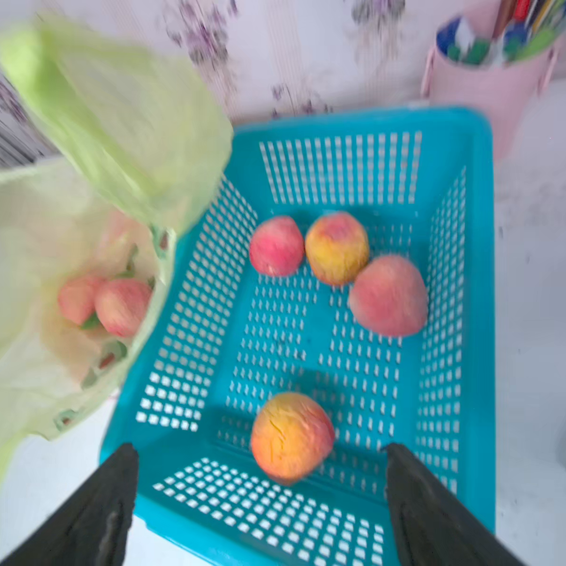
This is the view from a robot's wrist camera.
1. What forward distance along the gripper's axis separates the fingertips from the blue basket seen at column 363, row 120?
27.6cm.
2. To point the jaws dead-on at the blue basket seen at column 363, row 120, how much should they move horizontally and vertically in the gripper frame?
Right by 10.1cm, up by 8.0cm.
